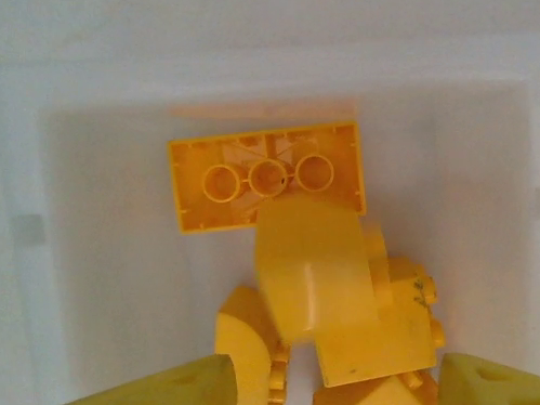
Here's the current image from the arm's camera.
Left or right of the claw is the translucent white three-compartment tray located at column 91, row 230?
Left, as far as I can tell.

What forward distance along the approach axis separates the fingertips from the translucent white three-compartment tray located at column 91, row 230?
Around 0.023 m to go.

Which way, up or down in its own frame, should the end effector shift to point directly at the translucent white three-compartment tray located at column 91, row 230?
Shift up.

